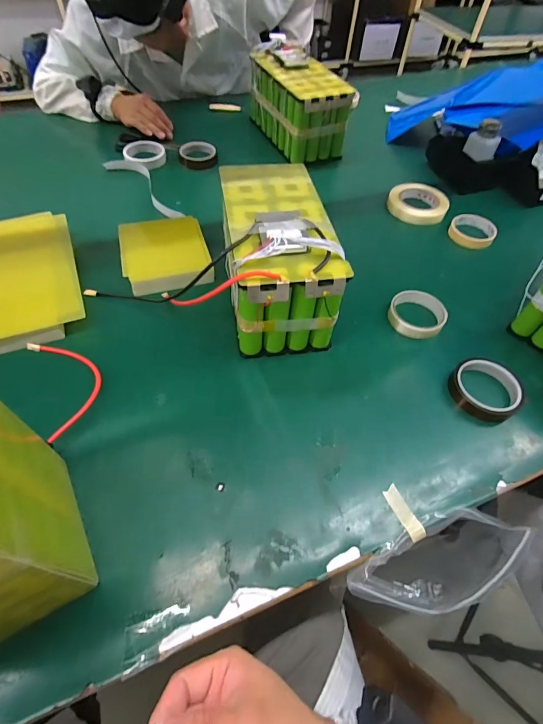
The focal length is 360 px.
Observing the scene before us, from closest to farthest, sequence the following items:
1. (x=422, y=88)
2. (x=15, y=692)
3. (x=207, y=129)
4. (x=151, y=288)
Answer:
1. (x=15, y=692)
2. (x=151, y=288)
3. (x=207, y=129)
4. (x=422, y=88)

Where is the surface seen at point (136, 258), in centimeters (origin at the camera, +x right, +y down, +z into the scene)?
(-22.2, -16.9, 59.6)

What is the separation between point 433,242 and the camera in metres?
0.741

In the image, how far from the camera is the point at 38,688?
0.309 metres

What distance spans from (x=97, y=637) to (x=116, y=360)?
12.41 inches

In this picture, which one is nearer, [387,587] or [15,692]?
[15,692]

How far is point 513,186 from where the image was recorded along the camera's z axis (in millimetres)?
779

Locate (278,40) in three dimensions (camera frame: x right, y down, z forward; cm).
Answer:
(1.7, -74.4, 84.1)

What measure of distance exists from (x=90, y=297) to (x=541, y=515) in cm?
83.6

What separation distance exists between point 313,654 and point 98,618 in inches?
11.27

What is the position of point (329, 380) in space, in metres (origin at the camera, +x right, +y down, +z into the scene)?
(0.081, 0.026, 0.507)

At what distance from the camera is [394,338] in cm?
57.8

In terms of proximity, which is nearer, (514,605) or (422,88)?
(514,605)

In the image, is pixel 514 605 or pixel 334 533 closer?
pixel 334 533

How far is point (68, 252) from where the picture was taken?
1.943 ft

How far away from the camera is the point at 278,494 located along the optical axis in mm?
420

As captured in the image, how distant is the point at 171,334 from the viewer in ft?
1.796

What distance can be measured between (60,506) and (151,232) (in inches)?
18.28

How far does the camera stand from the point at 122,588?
1.172 ft

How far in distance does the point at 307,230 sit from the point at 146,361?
11.18 inches

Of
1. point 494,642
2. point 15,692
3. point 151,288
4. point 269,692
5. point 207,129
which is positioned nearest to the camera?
point 269,692

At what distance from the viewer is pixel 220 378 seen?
51.1cm

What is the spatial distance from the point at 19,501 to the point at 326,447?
317mm
